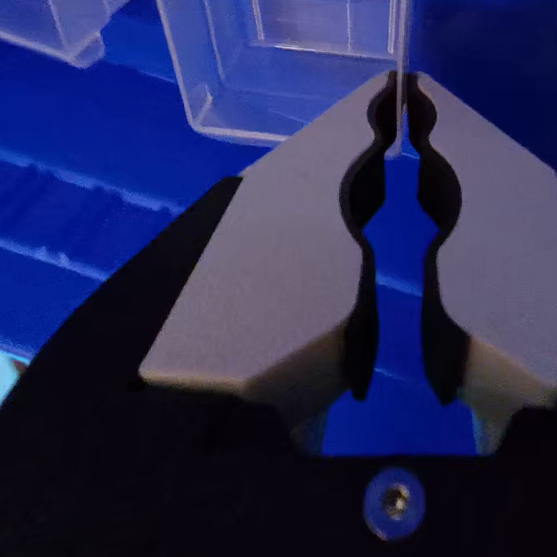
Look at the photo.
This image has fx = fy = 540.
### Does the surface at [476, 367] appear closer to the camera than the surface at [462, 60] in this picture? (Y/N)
Y

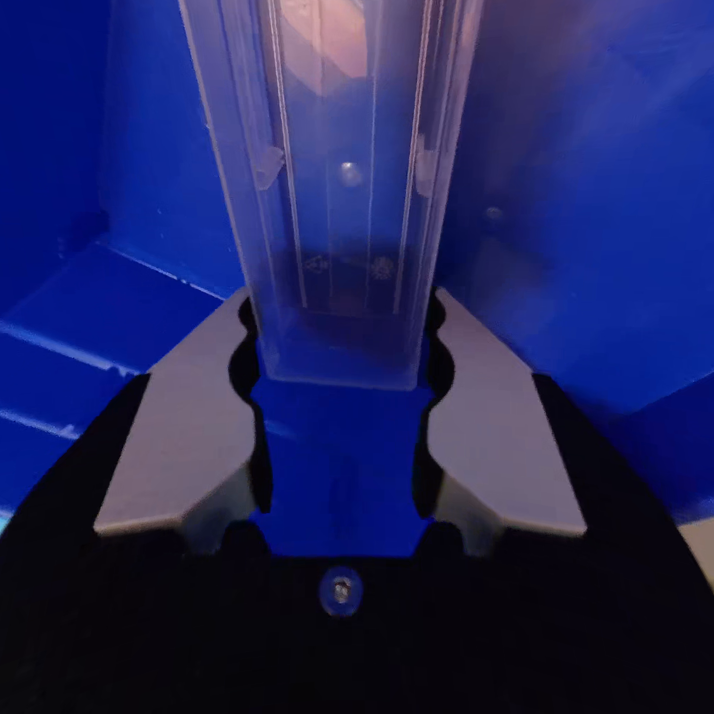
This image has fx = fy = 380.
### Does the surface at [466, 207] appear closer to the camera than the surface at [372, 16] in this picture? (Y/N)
N

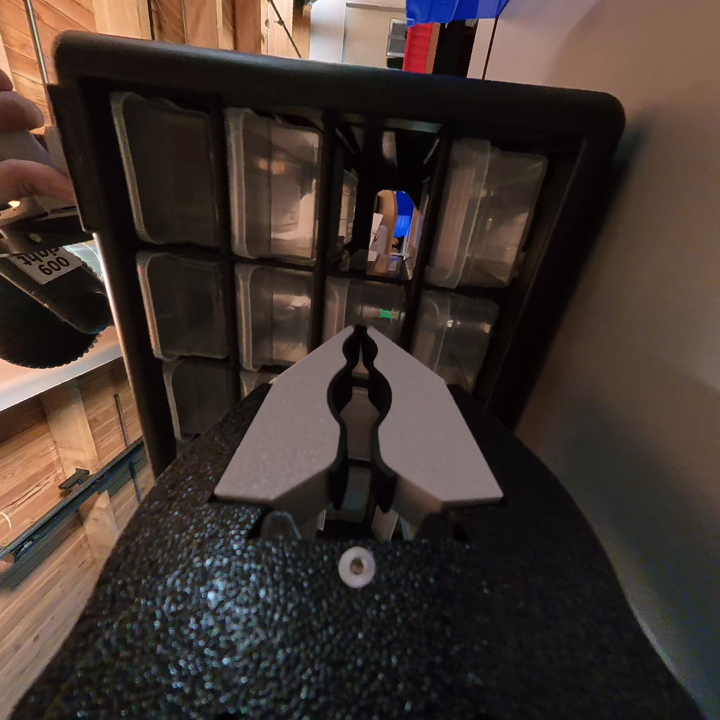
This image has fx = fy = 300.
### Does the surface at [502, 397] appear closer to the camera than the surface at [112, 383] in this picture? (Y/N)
Y

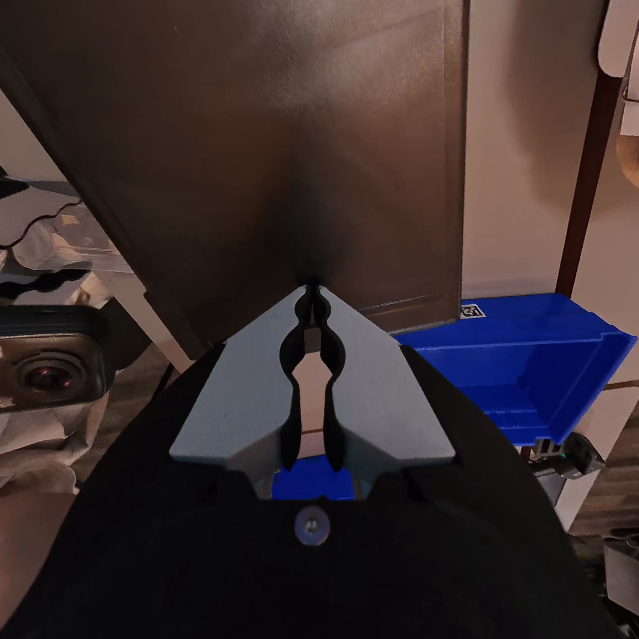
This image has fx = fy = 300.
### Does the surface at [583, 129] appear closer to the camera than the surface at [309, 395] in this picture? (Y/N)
Y

